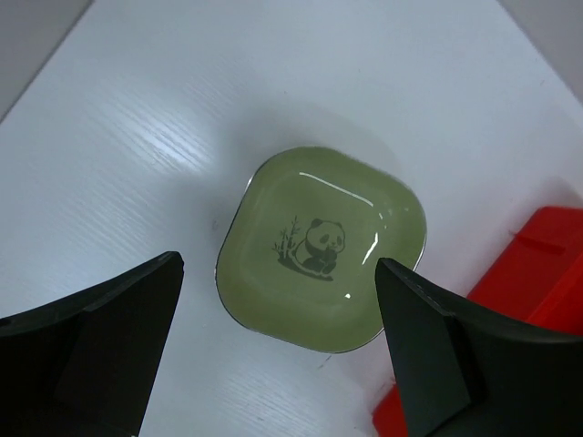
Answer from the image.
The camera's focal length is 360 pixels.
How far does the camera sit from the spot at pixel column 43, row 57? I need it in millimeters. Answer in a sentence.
Seen from the camera, the spot at pixel column 43, row 57 lies at a depth of 238 millimeters.

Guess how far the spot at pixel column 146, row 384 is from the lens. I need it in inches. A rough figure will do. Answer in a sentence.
From where the picture was taken, the spot at pixel column 146, row 384 is about 5 inches away.

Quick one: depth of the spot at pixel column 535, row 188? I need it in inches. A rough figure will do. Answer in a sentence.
The estimated depth of the spot at pixel column 535, row 188 from the camera is 13 inches.

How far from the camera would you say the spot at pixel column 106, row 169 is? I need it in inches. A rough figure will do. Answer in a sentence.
The range from the camera to the spot at pixel column 106, row 169 is 10 inches.

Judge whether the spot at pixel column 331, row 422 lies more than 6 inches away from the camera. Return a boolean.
True

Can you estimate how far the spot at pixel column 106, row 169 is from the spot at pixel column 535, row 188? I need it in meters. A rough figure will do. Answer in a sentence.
A string stretched from the spot at pixel column 535, row 188 to the spot at pixel column 106, row 169 would measure 0.36 meters.

